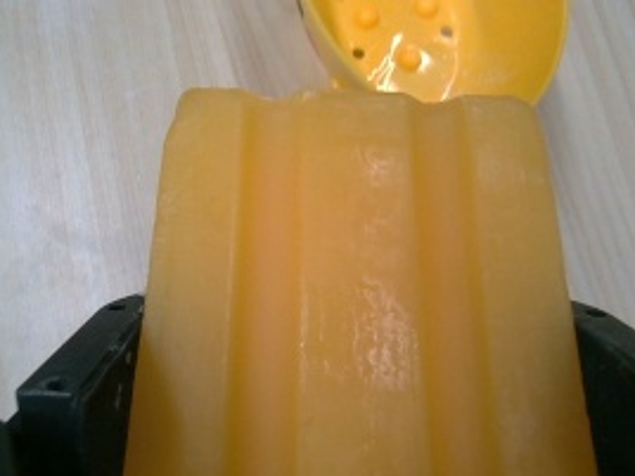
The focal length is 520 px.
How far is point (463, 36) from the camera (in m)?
0.190
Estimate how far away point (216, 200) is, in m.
0.083
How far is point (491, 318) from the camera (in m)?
0.077
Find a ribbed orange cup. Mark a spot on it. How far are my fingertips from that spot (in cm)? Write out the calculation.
Where the fingertips would meet: at (336, 313), depth ≈ 11.2 cm
Ribbed orange cup: at (363, 344), depth ≈ 7.6 cm
Ahead = object depth - fingertip depth = 7.6 - 11.2 = -3.6 cm
Right of the fingertips ≈ 0.1 cm
Down from the fingertips ≈ 0.2 cm
Straight-line distance = sqrt(ahead^2 + right^2 + down^2) = sqrt((-3.6)^2 + 0.1^2 + 0.2^2) = 3.6 cm
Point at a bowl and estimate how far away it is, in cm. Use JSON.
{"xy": [439, 41], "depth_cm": 19.1}
